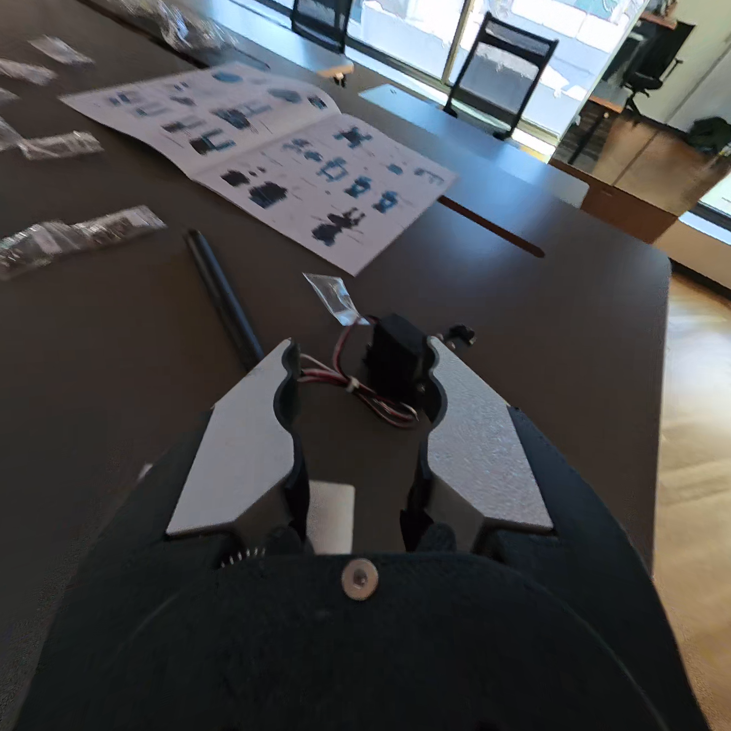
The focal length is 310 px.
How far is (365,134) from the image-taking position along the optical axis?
0.449 meters

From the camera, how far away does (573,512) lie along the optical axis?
6.4 cm

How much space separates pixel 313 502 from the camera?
17.6 cm

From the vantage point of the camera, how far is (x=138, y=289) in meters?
0.240

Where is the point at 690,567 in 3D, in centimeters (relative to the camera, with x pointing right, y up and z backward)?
(133.5, -82.8, -126.0)

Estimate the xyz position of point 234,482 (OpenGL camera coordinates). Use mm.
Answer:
(-30, -27, -70)

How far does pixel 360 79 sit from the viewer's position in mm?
2443

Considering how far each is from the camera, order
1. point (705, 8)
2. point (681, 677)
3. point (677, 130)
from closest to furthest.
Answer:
point (681, 677) → point (677, 130) → point (705, 8)

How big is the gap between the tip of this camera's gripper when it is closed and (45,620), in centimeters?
19.2

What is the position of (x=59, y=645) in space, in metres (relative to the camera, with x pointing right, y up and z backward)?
(-0.046, -0.042, -0.046)

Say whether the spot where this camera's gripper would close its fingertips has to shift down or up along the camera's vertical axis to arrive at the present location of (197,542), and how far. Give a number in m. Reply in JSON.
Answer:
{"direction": "down", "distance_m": 0.047}

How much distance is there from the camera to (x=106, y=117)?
35.0 cm

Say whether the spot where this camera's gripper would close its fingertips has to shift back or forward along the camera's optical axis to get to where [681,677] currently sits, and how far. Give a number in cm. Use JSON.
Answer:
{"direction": "back", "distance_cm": 11.0}

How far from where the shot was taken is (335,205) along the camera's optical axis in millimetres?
348

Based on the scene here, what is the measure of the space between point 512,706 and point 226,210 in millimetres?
370

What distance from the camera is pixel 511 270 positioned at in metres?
0.347

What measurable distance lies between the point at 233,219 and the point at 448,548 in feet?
1.109

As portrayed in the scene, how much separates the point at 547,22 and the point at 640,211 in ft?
5.217

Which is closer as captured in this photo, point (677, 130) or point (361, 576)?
point (361, 576)

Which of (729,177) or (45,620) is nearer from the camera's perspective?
(45,620)

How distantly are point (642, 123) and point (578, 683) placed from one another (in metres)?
3.049

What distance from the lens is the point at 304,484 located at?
80mm

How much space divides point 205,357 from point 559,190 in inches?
68.84

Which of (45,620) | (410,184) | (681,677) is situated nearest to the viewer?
(681,677)

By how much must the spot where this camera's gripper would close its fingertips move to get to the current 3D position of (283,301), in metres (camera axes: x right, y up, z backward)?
(-0.068, 0.041, -0.108)

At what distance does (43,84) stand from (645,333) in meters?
0.749

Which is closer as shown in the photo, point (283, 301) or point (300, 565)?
point (300, 565)
